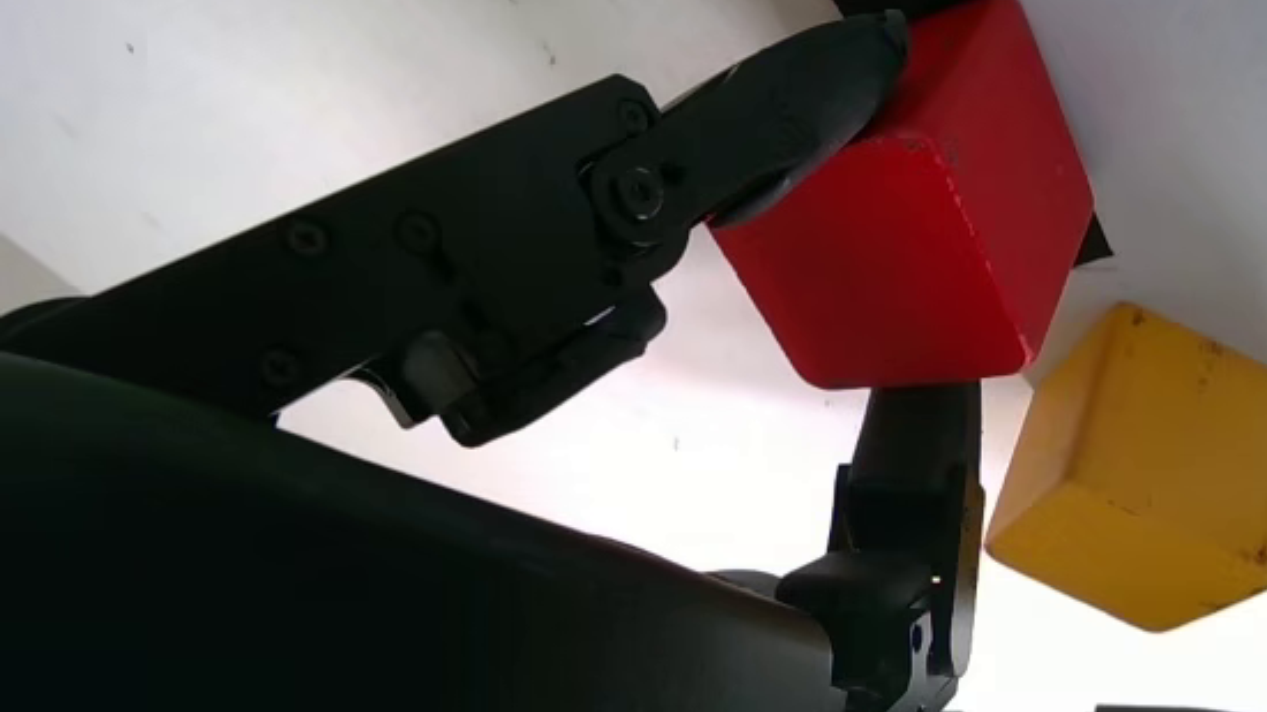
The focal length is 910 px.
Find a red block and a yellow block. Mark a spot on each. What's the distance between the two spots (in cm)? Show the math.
Red block: pixel (913, 263), depth ≈ 13.8 cm
Yellow block: pixel (1143, 501), depth ≈ 17.7 cm
Difference in the image plane ≈ 6.6 cm
Depth difference = 17.7 − 13.8 = 3.9 cm
Distance = √(difference in the image plane² + depth difference²) = √(6.6² + 3.9²) = 7.7 cm
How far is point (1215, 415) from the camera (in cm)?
18.8
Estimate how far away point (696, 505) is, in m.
0.397
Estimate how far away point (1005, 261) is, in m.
0.140
